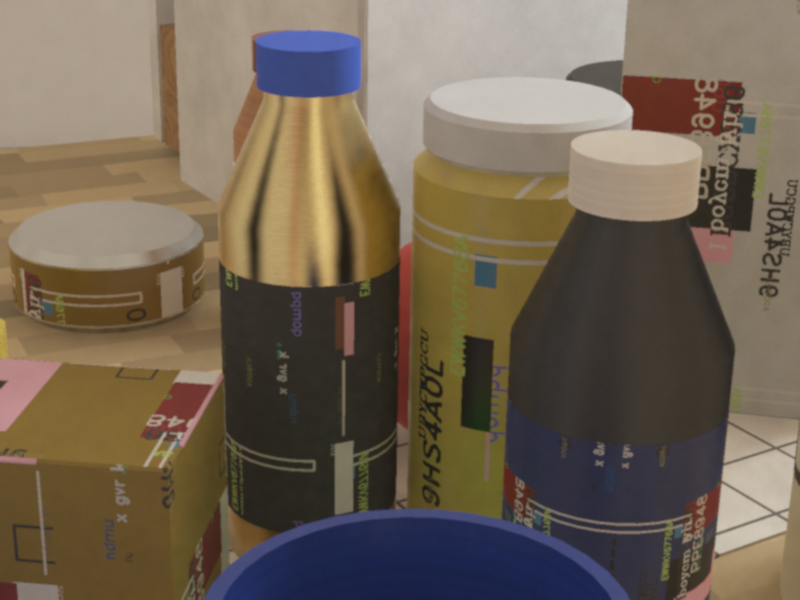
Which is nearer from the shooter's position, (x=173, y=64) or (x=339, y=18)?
(x=339, y=18)

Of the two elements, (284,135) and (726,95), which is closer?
(284,135)

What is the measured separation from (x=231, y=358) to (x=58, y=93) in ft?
11.330

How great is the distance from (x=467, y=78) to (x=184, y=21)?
200 millimetres

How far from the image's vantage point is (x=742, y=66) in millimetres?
528

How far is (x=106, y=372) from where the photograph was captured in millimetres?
420

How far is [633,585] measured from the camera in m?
0.359

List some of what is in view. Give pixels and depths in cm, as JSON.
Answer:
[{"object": "can", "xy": [107, 266], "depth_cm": 62.9}]

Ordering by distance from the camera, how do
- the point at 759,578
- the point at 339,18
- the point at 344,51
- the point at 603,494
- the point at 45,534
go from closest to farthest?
1. the point at 603,494
2. the point at 45,534
3. the point at 344,51
4. the point at 759,578
5. the point at 339,18

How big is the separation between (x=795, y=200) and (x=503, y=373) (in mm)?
167

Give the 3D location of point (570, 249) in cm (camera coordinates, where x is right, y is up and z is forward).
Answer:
(4.0, 1.2, 35.0)

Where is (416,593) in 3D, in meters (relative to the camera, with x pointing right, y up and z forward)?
(0.003, -0.054, 0.275)

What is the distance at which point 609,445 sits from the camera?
1.134ft

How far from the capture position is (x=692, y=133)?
540 millimetres

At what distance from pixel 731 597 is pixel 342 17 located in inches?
12.58

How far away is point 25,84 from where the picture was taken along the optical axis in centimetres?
374.2

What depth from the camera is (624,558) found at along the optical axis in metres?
0.356

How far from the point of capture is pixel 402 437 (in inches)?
21.74
